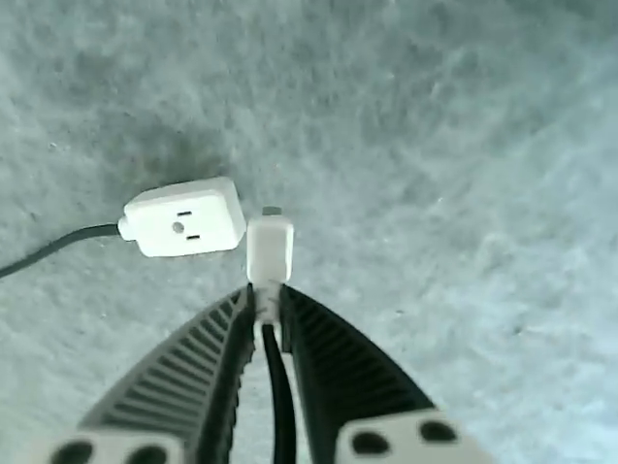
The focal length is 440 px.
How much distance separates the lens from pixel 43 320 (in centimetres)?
23.3

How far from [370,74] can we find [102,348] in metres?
0.197

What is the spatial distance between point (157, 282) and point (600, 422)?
255mm

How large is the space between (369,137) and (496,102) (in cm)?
5.1

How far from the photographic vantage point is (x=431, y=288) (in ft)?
0.711

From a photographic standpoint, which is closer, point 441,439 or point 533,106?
point 441,439

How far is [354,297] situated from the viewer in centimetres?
22.0

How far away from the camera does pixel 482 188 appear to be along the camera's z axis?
19.3 centimetres

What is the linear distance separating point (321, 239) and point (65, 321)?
0.144 m

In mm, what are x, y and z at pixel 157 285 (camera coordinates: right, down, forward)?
(-76, 27, 221)

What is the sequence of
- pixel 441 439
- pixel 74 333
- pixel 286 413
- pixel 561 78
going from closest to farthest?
pixel 441 439 → pixel 286 413 → pixel 561 78 → pixel 74 333

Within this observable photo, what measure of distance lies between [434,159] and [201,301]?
133 millimetres

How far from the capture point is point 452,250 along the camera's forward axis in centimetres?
20.7

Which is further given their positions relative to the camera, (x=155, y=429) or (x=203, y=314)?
(x=203, y=314)

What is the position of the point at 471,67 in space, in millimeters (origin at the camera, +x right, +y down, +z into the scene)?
(63, -63, 171)

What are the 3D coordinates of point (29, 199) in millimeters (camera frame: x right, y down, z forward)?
(-131, -15, 206)

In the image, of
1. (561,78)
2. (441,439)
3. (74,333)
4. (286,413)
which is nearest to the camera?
(441,439)

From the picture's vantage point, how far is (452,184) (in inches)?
7.59

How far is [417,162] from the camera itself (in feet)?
0.619

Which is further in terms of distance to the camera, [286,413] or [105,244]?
[105,244]

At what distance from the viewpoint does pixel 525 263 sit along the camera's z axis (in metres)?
0.208

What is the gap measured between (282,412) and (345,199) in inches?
4.31

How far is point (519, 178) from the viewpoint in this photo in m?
0.190
